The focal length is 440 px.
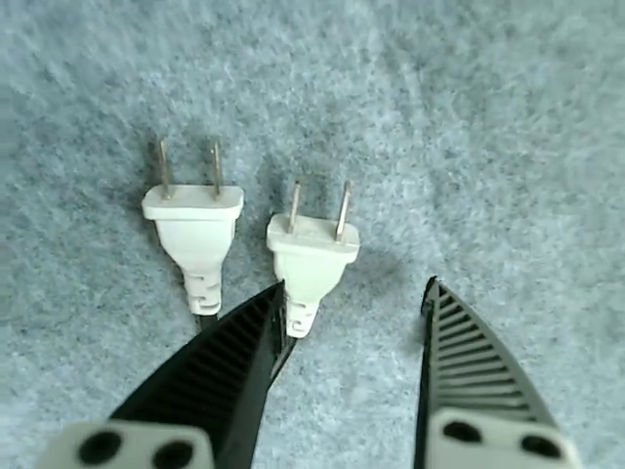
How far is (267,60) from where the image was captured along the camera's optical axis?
0.105 meters

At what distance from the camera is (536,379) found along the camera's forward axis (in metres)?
0.151

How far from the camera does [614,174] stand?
11.5 cm

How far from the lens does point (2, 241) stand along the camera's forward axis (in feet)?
0.432

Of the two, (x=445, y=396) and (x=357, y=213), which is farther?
(x=357, y=213)

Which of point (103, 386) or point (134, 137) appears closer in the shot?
point (134, 137)

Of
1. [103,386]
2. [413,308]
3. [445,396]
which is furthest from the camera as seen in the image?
[103,386]

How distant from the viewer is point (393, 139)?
11.3 centimetres

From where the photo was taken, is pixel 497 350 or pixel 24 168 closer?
pixel 497 350

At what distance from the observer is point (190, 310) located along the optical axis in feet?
0.437

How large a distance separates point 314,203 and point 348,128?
23mm

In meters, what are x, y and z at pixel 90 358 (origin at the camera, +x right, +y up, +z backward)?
(-0.077, -0.042, -0.153)

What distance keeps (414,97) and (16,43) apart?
9.6 cm

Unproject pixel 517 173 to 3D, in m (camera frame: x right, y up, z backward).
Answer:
(0.054, 0.016, -0.116)

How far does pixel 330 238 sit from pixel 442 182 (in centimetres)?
3.4

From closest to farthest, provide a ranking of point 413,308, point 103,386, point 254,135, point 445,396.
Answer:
point 445,396
point 254,135
point 413,308
point 103,386

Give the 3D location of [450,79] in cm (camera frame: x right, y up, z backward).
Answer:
(3.3, 3.7, -10.6)

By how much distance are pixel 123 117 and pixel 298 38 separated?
4.8 centimetres

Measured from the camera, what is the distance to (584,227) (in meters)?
0.123

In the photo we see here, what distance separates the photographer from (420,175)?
0.118 metres

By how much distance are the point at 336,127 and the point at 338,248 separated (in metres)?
0.032

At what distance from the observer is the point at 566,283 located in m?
0.132

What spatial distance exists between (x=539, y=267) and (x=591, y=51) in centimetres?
5.9
